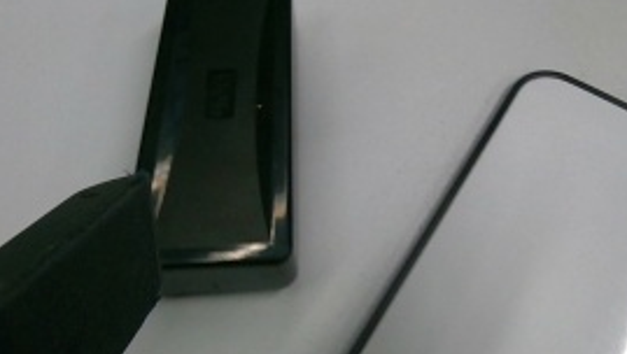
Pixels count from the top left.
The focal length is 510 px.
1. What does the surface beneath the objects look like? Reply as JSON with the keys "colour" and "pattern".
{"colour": "pale grey", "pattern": "plain"}
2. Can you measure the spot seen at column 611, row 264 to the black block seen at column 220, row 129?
145 mm
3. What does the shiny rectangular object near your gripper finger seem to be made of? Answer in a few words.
Glossy plastic, it seems
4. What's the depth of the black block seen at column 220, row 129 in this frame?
175 mm
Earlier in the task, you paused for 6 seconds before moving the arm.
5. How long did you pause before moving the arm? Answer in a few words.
6 seconds
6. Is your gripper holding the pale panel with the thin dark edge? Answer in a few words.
No, it isn't holding it
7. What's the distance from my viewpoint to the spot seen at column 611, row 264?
171 mm
